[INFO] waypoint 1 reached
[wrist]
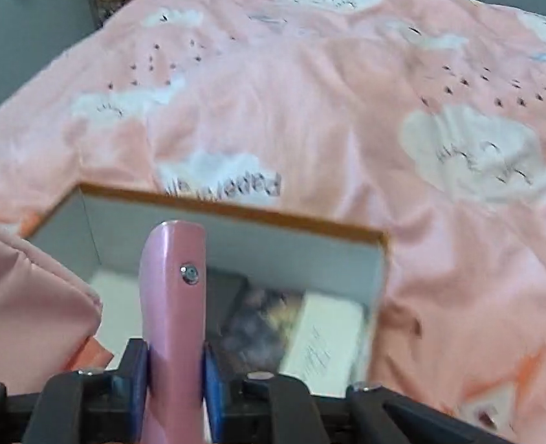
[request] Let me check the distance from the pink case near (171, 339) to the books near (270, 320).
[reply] It's about 0.320 metres.
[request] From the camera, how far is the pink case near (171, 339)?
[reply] It's 0.116 metres away.
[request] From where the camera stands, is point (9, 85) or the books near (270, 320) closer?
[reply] That would be the books near (270, 320).
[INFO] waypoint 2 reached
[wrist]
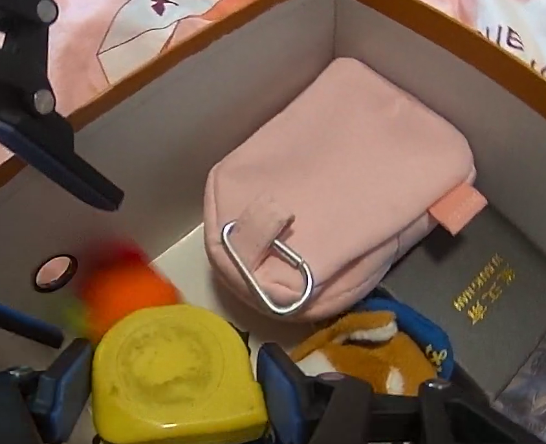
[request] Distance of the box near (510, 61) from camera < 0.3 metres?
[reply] Yes
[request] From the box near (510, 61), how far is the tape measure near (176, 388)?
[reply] Somewhere around 0.163 metres.
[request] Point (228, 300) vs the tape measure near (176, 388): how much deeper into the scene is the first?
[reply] About 0.110 metres.
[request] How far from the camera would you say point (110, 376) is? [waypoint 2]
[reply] Somewhere near 0.125 metres.
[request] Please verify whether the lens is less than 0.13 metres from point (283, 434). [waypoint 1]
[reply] Yes
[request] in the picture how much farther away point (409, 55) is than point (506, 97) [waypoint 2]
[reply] I'd say 0.027 metres.
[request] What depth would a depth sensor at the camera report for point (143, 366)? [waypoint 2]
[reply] Close to 0.128 metres.
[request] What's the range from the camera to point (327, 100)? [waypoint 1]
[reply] Approximately 0.559 metres.
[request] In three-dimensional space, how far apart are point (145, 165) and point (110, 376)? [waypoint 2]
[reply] Roughly 0.098 metres.
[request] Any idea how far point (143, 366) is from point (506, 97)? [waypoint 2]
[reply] About 0.166 metres.
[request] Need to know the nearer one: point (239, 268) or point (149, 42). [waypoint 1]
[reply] The nearer one is point (239, 268).
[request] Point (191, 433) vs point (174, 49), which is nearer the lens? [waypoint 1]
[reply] Point (191, 433), I think.
